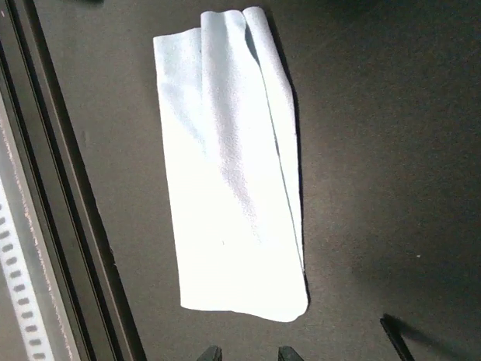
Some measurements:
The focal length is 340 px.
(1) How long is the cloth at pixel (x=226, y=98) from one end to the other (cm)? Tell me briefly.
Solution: The true length of the cloth at pixel (x=226, y=98), not its pixel size, is 13.7 centimeters.
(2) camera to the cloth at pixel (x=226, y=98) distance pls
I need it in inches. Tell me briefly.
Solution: The distance between the lens and the cloth at pixel (x=226, y=98) is 5.8 inches.
